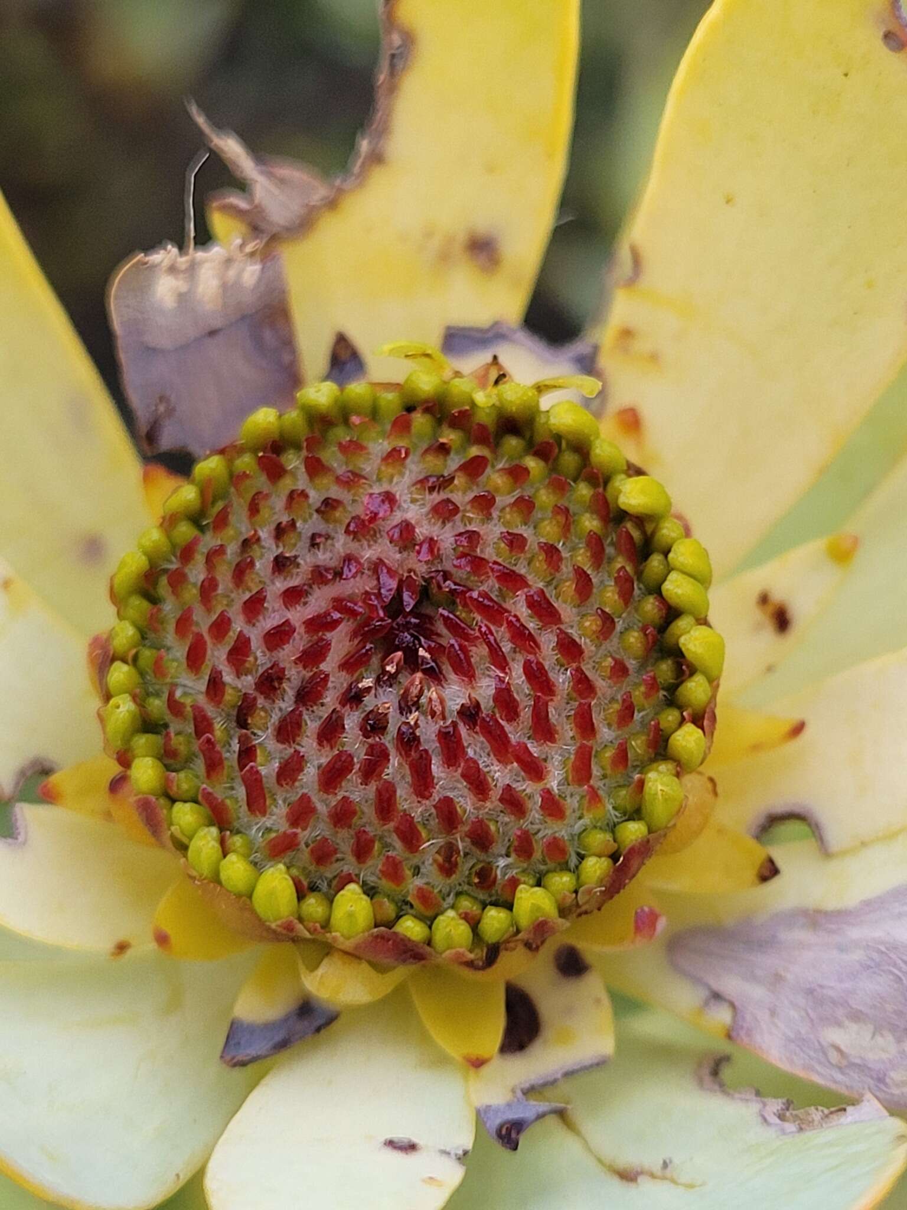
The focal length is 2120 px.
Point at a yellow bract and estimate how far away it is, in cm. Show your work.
Location: (773, 611)
Opposite edges: (721, 688), (839, 537)
Span in the image = √((839 − 721)² + (688 − 537)²) = 192 px
Actual span ≈ 1.0 cm
Distance from the camera = focal length × actual span / span in the image = 2120 × 1.0 / 192 = 11.0 cm
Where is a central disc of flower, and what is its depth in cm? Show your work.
Location: (413, 662)
Opposite edges: (108, 706), (702, 618)
Span in the image = √((702 − 108)² + (706 − 618)²) = 600 px
Actual span ≈ 3.1 cm
Distance from the camera = focal length × actual span / span in the image = 2120 × 3.1 / 600 = 11.0 cm
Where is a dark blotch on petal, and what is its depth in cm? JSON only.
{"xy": [274, 1034], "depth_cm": 10.5}
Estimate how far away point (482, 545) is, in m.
0.113
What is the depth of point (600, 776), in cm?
10.8
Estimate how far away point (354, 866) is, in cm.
10.5
